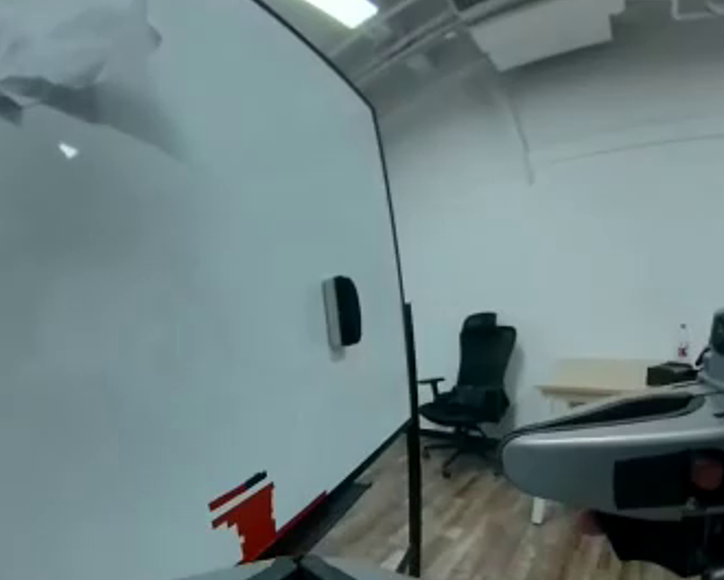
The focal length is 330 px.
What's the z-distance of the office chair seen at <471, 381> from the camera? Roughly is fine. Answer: Approx. 243 cm
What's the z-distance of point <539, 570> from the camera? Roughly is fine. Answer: Approx. 109 cm
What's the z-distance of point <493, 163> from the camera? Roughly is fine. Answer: Approx. 261 cm
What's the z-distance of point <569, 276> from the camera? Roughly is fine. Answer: Approx. 227 cm
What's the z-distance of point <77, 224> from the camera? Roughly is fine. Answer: Approx. 22 cm
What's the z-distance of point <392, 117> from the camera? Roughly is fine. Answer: Approx. 311 cm
